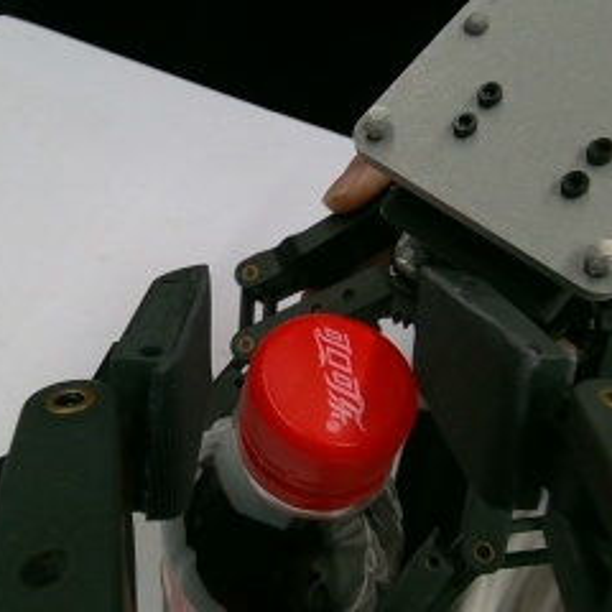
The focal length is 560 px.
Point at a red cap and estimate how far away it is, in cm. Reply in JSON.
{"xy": [327, 401], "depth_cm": 9.6}
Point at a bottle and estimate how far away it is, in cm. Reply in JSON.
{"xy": [284, 541], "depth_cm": 11.2}
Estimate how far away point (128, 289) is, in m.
0.359
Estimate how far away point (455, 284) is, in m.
0.093
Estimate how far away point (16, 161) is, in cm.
41.3
